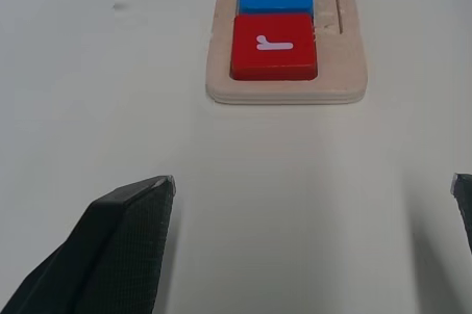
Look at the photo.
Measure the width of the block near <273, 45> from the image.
1.2 inches
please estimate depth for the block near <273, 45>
6.1 inches
